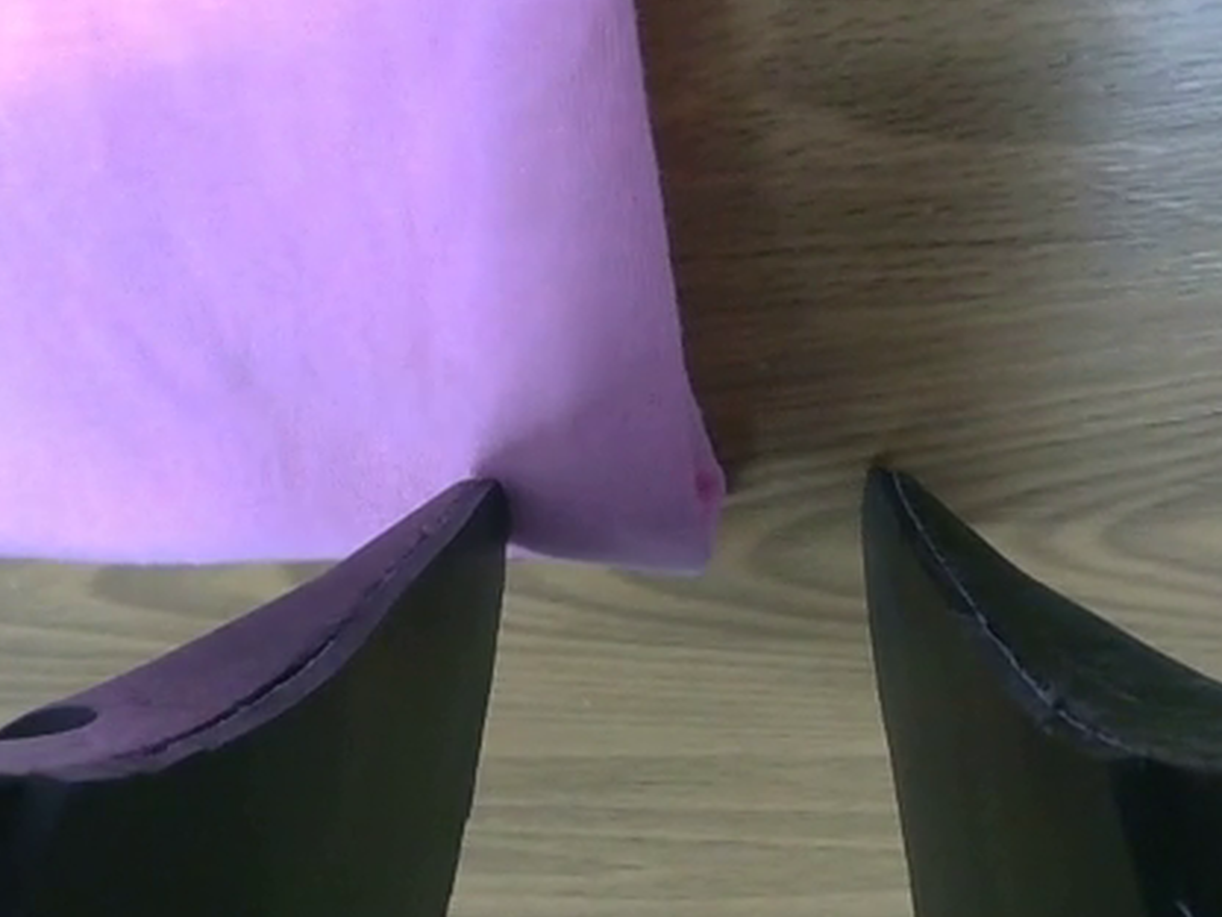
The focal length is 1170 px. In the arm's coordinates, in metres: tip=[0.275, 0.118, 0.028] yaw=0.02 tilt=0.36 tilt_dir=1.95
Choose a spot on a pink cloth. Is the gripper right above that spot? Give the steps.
Pink cloth: pixel (224, 221)
Where the gripper would land: (681, 505)
Gap right in the picture ≈ -0.051 m
Gap up in the picture ≈ 0.039 m
Picture right, in the arm's axes = (cos(yaw), sin(yaw)) = (cos(0.02), sin(0.02)) = (1.000, 0.020)
Picture up, in the arm's axes = (-sin(yaw), cos(yaw)) = (-0.020, 1.000)
Move = gap right × picture right + gap up × picture up = -0.051 × (1.000, 0.020) + 0.039 × (-0.020, 1.000) = (-0.052, 0.038) m
Goal = tip + move = (0.275, 0.118) + (-0.052, 0.038) = (0.223, 0.156) m
Distance to move = √((-0.052)² + 0.038²) = 0.064 m
Lined up (within 0.02 m)? 0.064 ≥ 0.02, so no
